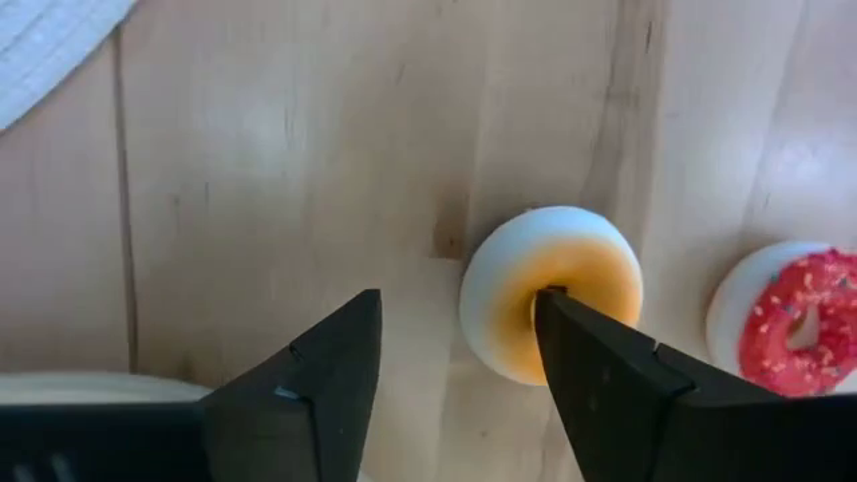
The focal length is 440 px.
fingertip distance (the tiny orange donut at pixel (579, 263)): 0.03 m.
